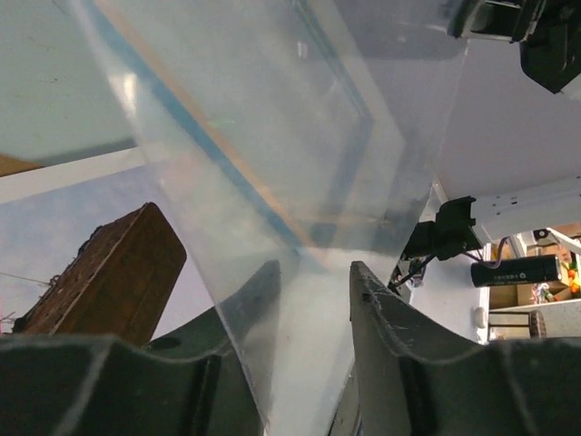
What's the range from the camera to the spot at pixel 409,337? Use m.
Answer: around 0.074 meters
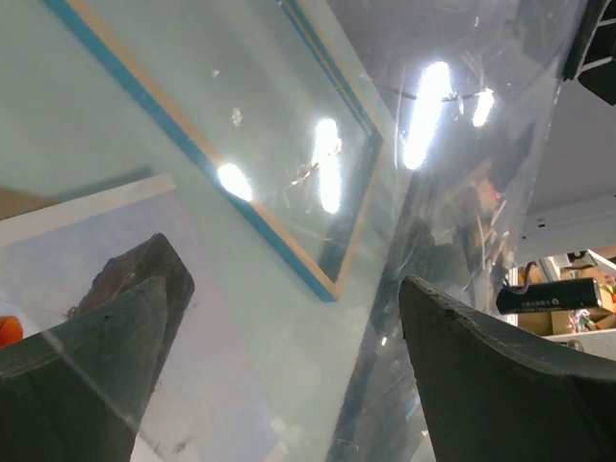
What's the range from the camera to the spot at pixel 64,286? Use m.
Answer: around 0.283 meters
